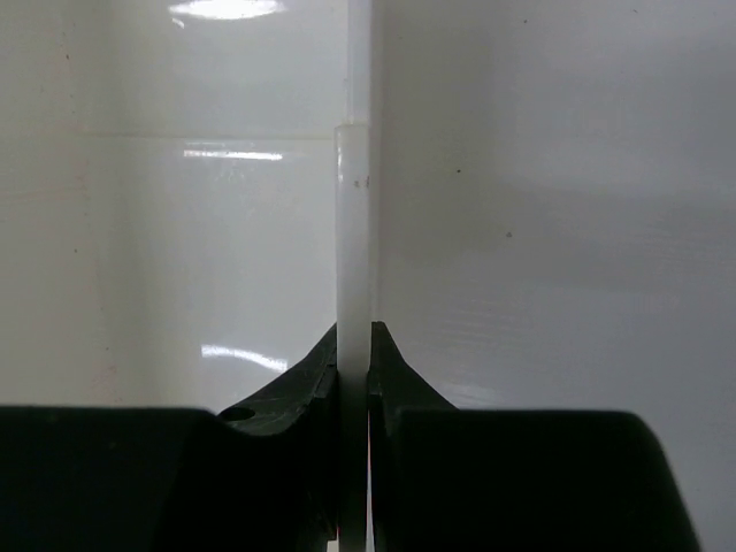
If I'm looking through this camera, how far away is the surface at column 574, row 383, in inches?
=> 7.6 in.
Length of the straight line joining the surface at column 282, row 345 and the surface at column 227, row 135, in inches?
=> 3.7 in.
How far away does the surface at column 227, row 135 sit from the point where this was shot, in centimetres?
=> 18.8 cm.
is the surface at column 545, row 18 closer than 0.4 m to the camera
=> Yes.
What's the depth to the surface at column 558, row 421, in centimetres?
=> 3.3 cm.
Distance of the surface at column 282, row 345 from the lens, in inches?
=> 8.1 in.
